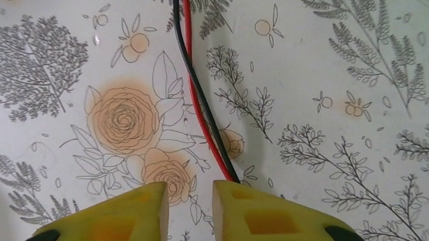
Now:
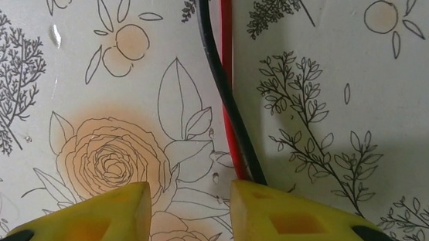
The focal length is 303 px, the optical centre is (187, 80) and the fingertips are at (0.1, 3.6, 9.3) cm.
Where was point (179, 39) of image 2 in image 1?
[165, 40]
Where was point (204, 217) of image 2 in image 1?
[179, 149]
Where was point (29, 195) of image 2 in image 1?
[65, 145]
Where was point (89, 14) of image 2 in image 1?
[116, 28]
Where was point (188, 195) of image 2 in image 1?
[169, 135]
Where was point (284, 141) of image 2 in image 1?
[222, 95]
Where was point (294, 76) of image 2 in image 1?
[225, 58]
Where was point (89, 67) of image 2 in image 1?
[114, 57]
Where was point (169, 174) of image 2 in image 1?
[158, 121]
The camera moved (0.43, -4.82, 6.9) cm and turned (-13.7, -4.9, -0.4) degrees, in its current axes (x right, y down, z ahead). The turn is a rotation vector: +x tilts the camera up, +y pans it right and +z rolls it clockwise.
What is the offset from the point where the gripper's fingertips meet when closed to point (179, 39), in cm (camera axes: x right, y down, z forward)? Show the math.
Match in image 1: (165, 40)
Lens distortion: small
Corrected for the turn = (165, 40) rotated by (13.7, 4.9, 0.4) degrees = (191, -38)
Parallax in y = -38 − 39 = -77 px
Pixels from centre = -38 − 80 = -118 px
Depth = (focal length × move down − pixels from centre × move ahead) ÷ parallax = (303 × (-4.82) − (-118) × 6.9) ÷ (-77) = (-1460.46 − (-814.2)) ÷ (-77) = -646.26 ÷ (-77) = 8.4 cm
Right of the camera = (x − centre x) × depth ÷ focal length = (179 − 187) × 8.4 ÷ 303 = -0.2 cm
Down from the camera = (y − centre y) × depth ÷ focal length = (39 − 80) × 8.4 ÷ 303 = -1.1 cm
Offset = (right, down, depth) − fingertips = (-0.2, -1.1, 8.4) − (0.1, 3.6, 9.3) = (-0.3, -4.7, -0.9) cm
Between the fingers? no
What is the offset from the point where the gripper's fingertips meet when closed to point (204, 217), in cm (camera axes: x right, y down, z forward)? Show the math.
Match in image 1: (179, 149)
Lens distortion: small
Corrected for the turn = (179, 149) rotated by (13.7, 4.9, 0.4) degrees = (205, 75)
Parallax in y = 75 − 217 = -142 px
Pixels from centre = 75 − 80 = -5 px
Depth = (focal length × move down − pixels from centre × move ahead) ÷ parallax = (303 × (-4.82) − (-5) × 6.9) ÷ (-142) = (-1460.46 − (-34.5)) ÷ (-142) = -1425.96 ÷ (-142) = 10.0 cm
Right of the camera = (x − centre x) × depth ÷ focal length = (204 − 187) × 10.0 ÷ 303 = 0.6 cm
Down from the camera = (y − centre y) × depth ÷ focal length = (217 − 80) × 10.0 ÷ 303 = 4.5 cm
Offset = (right, down, depth) − fingertips = (0.6, 4.5, 10.0) − (0.1, 3.6, 9.3) = (0.5, 0.9, 0.7) cm
Between the fingers? maybe
